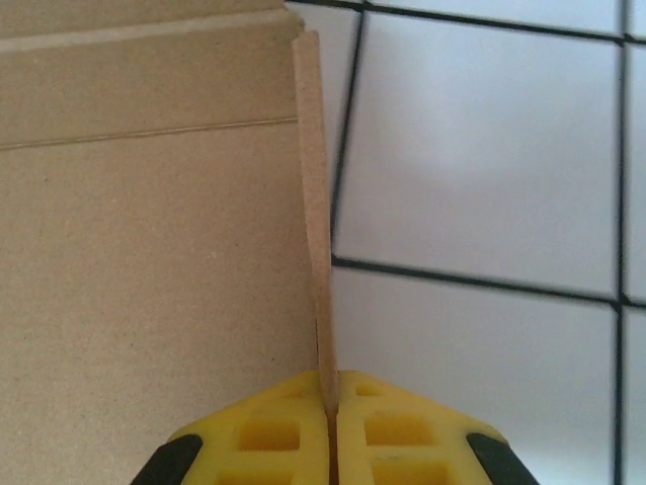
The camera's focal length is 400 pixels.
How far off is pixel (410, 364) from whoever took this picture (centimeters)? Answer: Approximately 13.0 centimeters
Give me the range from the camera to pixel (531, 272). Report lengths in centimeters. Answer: Approximately 13.5 centimeters
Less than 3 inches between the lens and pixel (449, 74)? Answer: No
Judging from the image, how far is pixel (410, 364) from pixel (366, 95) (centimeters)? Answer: Approximately 9.6 centimeters
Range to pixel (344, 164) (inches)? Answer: Approximately 5.6 inches
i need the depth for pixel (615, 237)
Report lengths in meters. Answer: Approximately 0.137 meters
